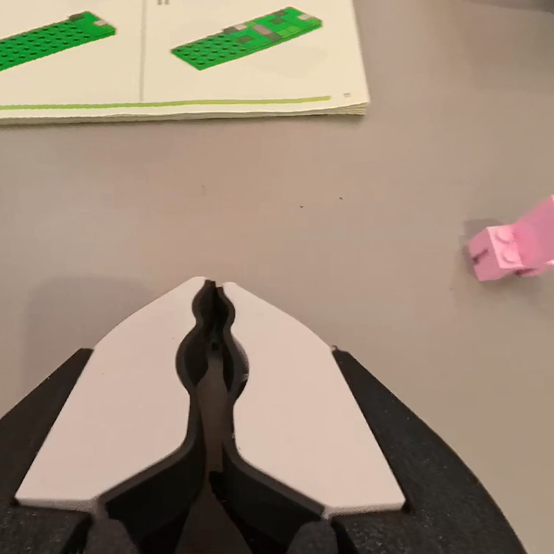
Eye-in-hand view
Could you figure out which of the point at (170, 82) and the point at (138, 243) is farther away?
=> The point at (170, 82).
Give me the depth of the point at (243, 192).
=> 16.8 centimetres.
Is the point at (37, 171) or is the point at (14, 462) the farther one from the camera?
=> The point at (37, 171).
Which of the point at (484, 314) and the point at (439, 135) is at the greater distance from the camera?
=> The point at (439, 135).
